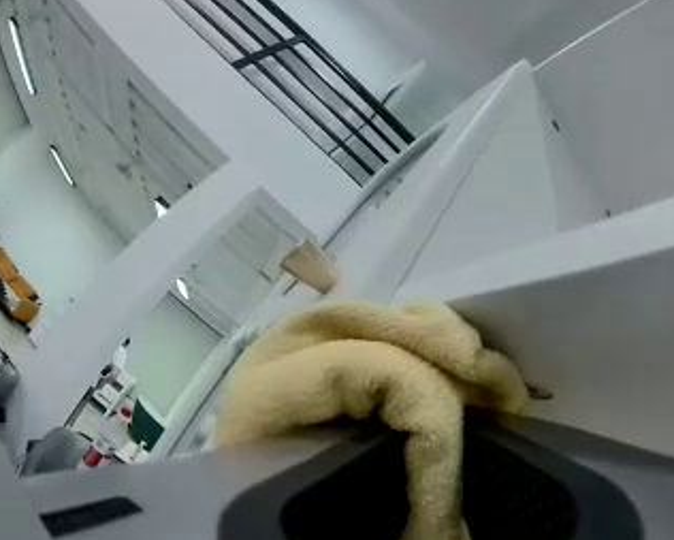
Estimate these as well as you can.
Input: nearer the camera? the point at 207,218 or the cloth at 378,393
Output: The cloth at 378,393 sits closer.
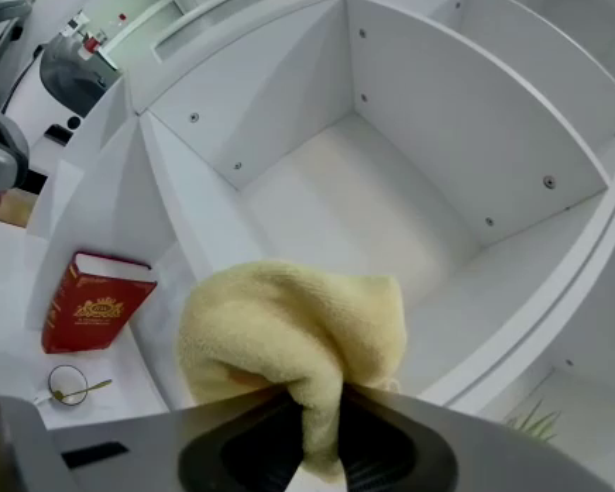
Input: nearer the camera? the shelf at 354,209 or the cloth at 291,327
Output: The cloth sits closer.
